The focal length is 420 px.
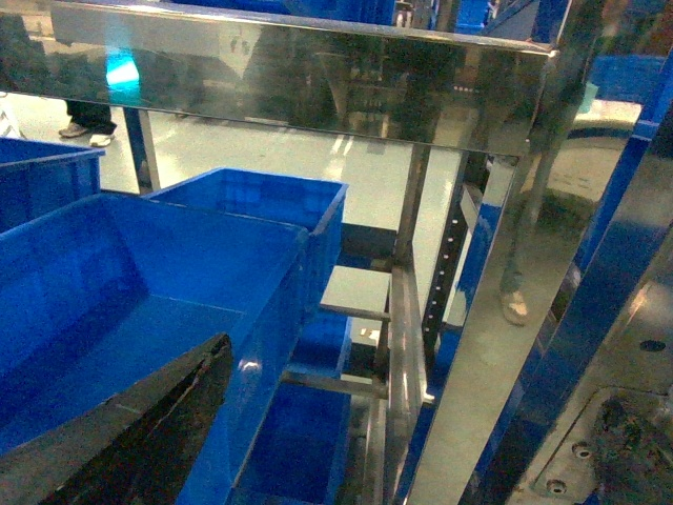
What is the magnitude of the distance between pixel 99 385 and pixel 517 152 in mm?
543

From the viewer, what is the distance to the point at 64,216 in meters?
0.56

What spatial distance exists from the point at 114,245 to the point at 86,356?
16.8 centimetres

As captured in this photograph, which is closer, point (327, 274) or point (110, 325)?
point (110, 325)

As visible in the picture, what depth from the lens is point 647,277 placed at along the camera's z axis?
0.21 m

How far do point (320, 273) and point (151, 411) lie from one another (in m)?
0.68

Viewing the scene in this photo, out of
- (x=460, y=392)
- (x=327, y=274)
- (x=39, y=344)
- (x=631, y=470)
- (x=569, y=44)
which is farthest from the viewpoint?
(x=327, y=274)

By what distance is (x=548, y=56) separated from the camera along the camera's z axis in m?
0.14

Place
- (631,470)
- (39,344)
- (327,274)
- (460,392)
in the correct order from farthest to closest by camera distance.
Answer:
1. (327,274)
2. (39,344)
3. (460,392)
4. (631,470)

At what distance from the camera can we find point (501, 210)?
0.17 meters

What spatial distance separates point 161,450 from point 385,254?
2.810 ft

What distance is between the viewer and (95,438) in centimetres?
6.4

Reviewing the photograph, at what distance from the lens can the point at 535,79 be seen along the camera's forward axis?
0.14 m

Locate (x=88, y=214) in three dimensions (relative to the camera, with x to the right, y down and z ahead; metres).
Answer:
(-0.365, -0.072, 0.602)

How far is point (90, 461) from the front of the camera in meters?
0.06

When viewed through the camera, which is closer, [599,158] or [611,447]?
[611,447]

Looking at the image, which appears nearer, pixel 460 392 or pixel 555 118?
pixel 555 118

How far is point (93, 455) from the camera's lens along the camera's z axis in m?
0.06

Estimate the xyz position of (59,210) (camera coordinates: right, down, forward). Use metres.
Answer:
(-0.377, -0.071, 0.557)

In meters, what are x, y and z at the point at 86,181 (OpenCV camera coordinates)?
(-0.543, -0.176, 0.888)

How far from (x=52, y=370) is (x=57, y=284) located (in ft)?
0.37

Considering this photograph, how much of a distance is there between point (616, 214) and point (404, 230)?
0.70 metres

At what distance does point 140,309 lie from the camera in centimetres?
64.1
